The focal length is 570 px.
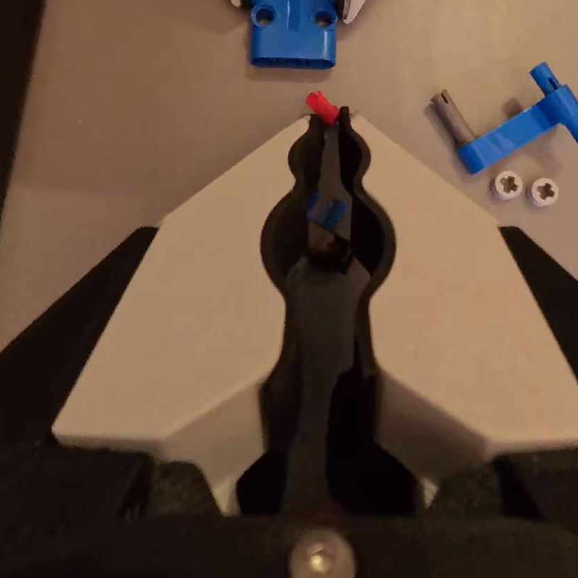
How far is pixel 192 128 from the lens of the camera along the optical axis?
14.8 centimetres

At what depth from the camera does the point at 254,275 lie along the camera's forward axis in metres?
0.09

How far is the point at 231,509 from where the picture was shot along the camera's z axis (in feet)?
0.49

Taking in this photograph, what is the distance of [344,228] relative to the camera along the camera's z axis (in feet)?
0.49
